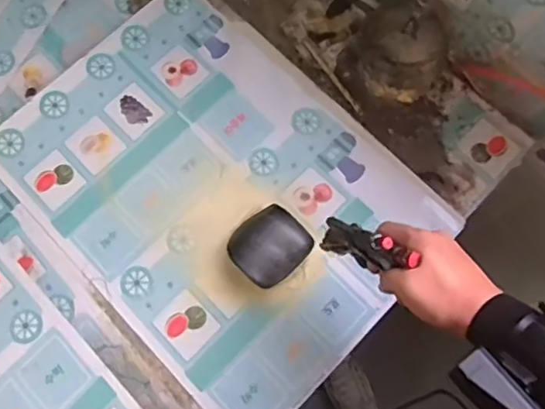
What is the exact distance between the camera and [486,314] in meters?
0.507

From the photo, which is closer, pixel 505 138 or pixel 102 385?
pixel 102 385

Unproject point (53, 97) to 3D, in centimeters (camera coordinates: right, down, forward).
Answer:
(-31.2, -15.1, 78.6)

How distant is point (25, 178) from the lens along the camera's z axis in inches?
29.83

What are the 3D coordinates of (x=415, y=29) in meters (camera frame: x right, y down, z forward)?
(0.170, -0.210, 0.680)

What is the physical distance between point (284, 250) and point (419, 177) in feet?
0.710

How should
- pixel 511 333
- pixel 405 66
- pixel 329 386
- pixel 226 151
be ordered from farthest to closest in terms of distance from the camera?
1. pixel 329 386
2. pixel 226 151
3. pixel 405 66
4. pixel 511 333

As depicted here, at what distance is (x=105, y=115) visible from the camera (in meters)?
0.783

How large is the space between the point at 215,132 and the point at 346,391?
34.51 inches

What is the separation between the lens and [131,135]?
0.783 meters

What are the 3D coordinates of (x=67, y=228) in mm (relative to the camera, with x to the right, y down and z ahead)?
(-275, 32, 755)

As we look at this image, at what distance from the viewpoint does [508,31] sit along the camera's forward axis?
71.0 cm

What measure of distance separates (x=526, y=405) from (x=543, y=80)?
434 mm

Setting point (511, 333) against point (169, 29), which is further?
point (169, 29)

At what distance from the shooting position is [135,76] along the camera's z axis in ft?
2.619

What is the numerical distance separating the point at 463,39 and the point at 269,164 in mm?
312

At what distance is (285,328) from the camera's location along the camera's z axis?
730mm

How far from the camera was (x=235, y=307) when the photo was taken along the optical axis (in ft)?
2.412

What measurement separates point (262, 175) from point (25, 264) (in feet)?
1.084

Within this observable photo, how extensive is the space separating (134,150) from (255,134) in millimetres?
169

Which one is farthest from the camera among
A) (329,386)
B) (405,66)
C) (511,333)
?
(329,386)

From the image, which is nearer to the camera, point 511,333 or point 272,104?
point 511,333

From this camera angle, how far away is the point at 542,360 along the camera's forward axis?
46.9cm
